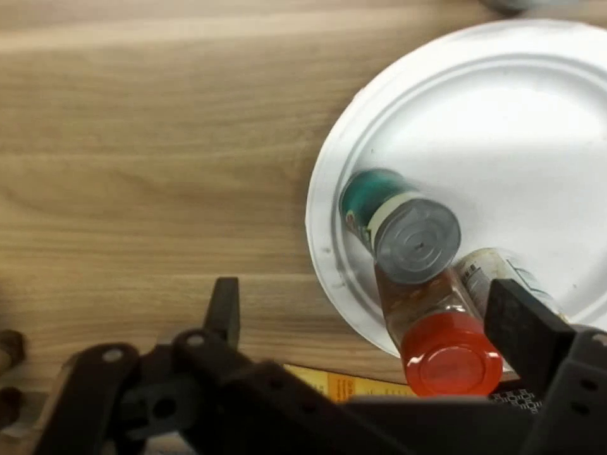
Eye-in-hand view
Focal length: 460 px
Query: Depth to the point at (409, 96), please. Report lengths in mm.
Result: 260 mm
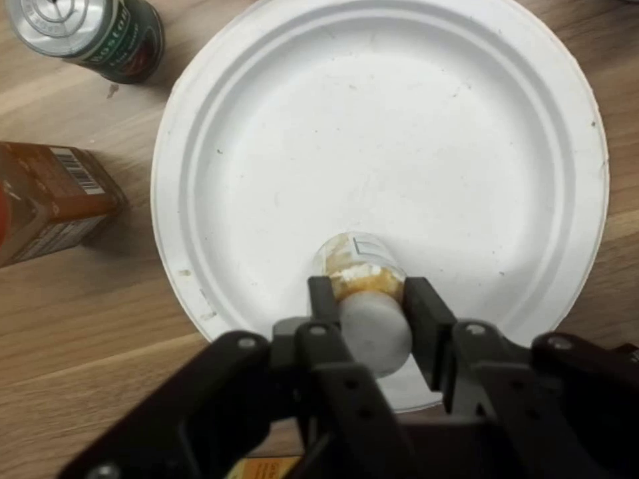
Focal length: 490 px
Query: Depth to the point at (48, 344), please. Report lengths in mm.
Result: 283 mm
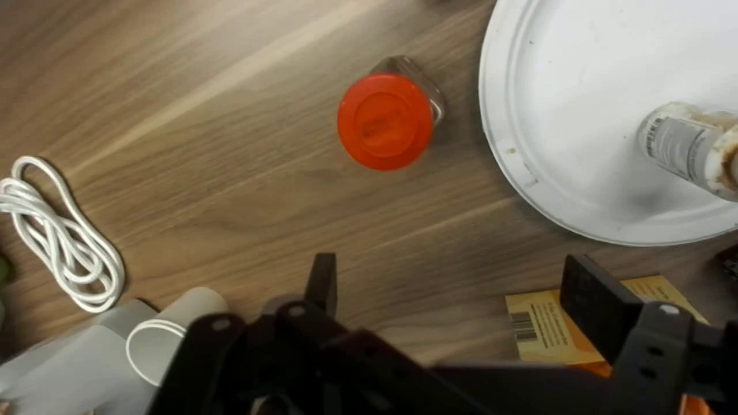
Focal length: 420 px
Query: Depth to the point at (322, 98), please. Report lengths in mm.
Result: 298 mm
